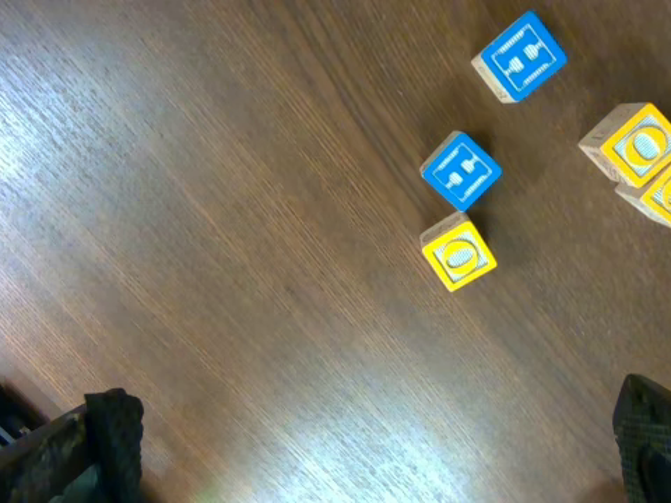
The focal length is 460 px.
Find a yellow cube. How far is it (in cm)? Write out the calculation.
Location: (455, 249)
Endpoints: (431, 267), (480, 236)
Size in pixels = sqrt((480 - 431)^2 + (267 - 236)^2) = 58 px
Real size ≈ 3.1 cm
Depth = focal length * real size / size in pixels = 460 * 3.1 / 58 = 24.6 cm
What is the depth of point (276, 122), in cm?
26.5
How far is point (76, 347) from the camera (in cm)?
31.8
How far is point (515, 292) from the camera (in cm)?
28.1
